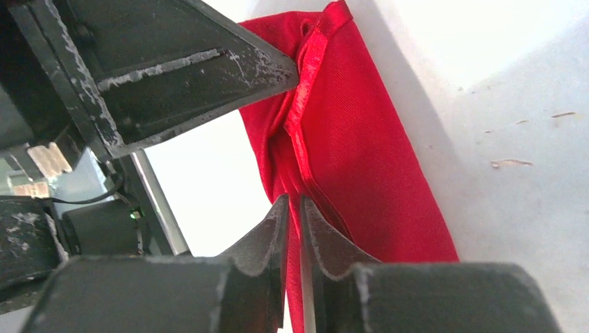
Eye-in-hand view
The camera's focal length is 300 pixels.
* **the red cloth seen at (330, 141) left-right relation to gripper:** right
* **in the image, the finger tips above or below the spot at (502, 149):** below
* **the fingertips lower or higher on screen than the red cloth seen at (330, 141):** lower
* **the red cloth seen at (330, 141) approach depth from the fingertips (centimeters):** 1.3
